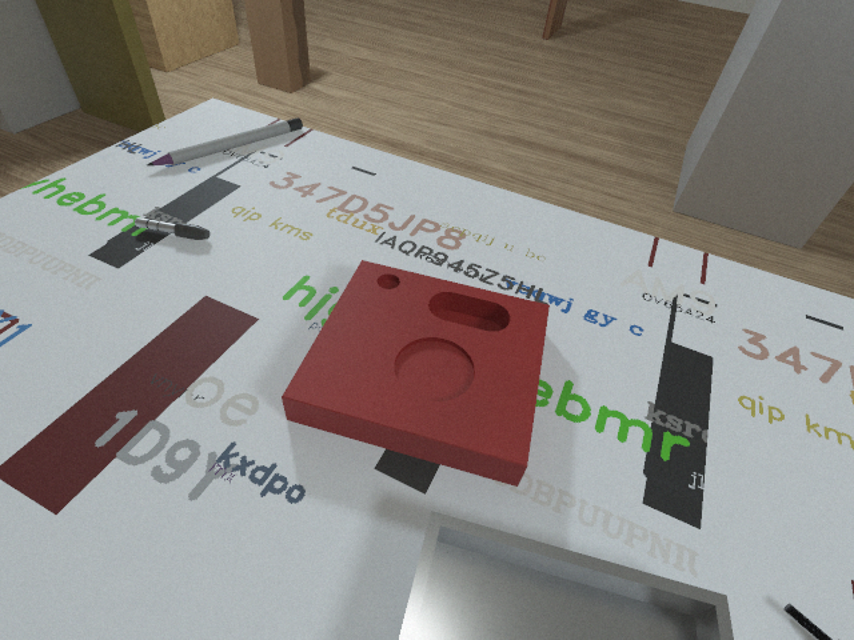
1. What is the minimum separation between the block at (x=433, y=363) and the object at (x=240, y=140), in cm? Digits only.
20.3
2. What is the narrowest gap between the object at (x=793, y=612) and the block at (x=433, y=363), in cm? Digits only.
11.5
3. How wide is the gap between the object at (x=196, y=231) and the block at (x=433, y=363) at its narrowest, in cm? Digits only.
11.3
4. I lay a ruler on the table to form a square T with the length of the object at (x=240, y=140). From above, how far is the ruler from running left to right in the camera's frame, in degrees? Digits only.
43
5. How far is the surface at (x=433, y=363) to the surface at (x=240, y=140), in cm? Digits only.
29.3
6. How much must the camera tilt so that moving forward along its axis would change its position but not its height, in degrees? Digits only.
46
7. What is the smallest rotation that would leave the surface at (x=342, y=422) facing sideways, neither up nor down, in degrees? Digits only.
0
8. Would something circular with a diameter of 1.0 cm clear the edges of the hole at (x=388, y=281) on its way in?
Yes.
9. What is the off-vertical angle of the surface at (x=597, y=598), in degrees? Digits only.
90
